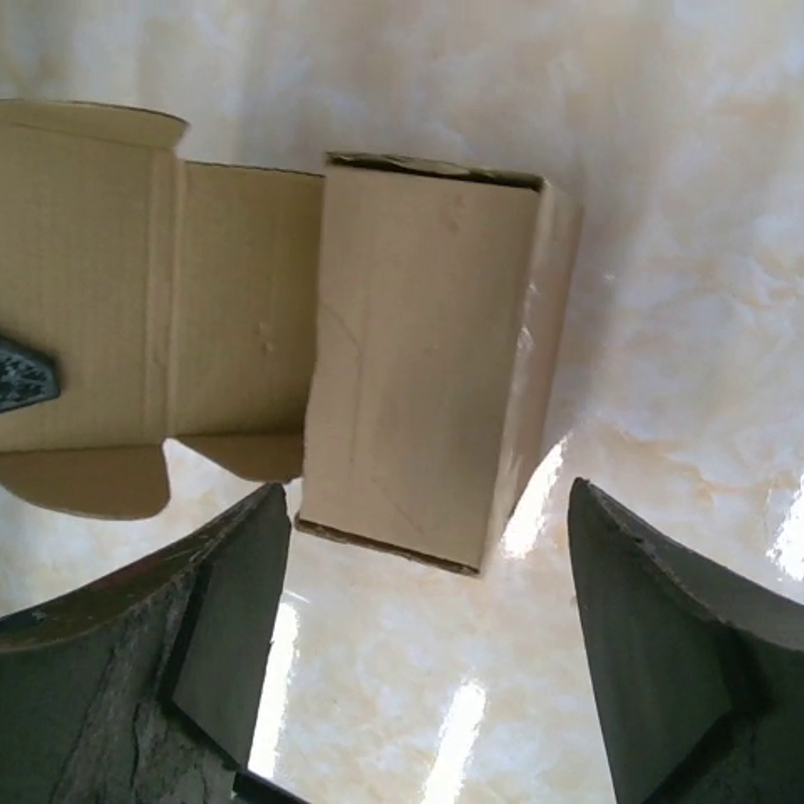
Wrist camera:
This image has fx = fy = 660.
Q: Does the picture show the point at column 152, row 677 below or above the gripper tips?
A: Below
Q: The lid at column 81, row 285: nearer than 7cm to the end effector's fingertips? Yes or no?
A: No
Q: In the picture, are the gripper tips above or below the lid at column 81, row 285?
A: Below
